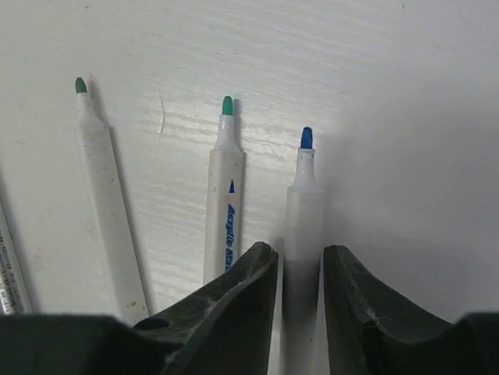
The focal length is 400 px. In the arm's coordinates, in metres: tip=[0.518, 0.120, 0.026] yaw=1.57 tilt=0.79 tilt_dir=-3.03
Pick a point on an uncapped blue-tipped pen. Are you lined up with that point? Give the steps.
Uncapped blue-tipped pen: pixel (303, 206)
Where the gripper would land if lowered straight down: (298, 252)
Error right in the image ≈ 0.002 m
Error up in the image ≈ 0.018 m
Image right, in the arm's axes = (cos(yaw), sin(yaw)) = (cos(1.57), sin(1.57)) = (0.001, 1.000)
Image up, in the arm's axes = (-sin(yaw), cos(yaw)) = (-1.000, 0.001)
Move = error right × image right + error up × image up = 0.002 × (0.001, 1.000) + 0.018 × (-1.000, 0.001) = (-0.018, 0.002) m
Target = tip + move = (0.518, 0.120) + (-0.018, 0.002) = (0.500, 0.122) m
Length of the move = √((-0.018)² + 0.002²) = 0.018 m
Lined up (within 0.02 m)? 0.018 < 0.02, so yes
